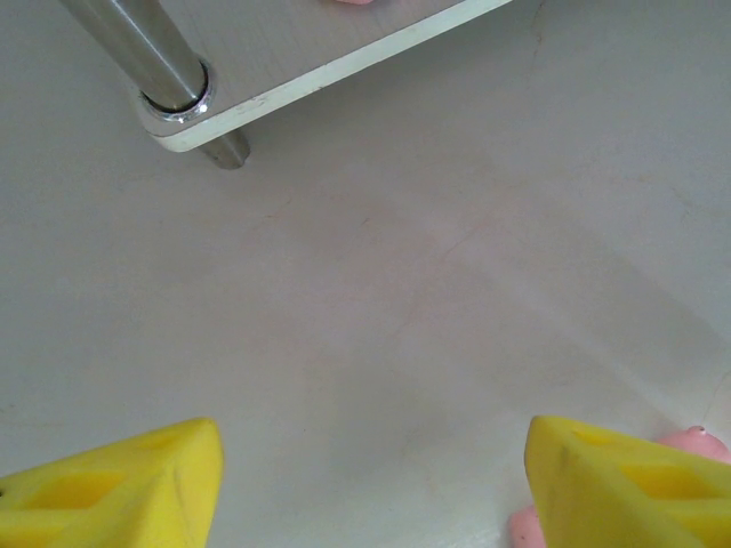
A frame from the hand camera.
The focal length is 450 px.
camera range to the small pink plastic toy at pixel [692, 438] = 0.209 meters
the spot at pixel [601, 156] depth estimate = 0.242 meters
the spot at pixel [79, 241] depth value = 0.241 meters
